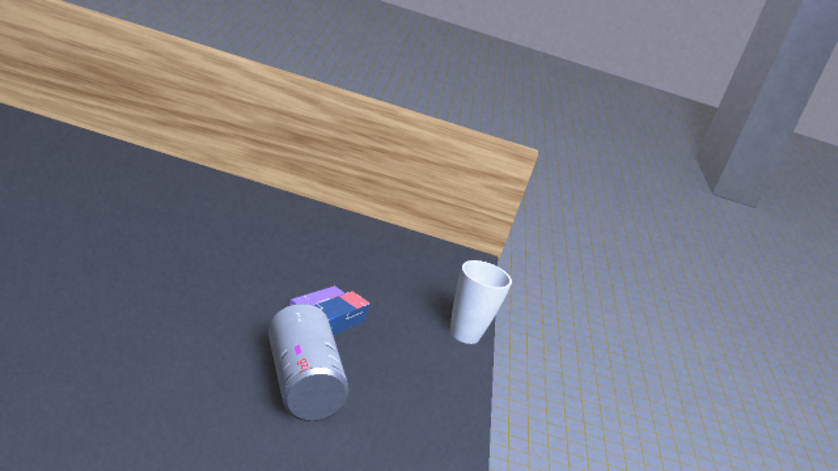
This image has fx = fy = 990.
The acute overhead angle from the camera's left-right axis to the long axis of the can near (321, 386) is 75°.
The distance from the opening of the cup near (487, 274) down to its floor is 84 mm.
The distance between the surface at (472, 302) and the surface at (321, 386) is 272 mm.
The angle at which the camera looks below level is 25°.
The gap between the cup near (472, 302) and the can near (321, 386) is 185 mm.
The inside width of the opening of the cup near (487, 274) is 57 mm.
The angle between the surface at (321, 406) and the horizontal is 90°.
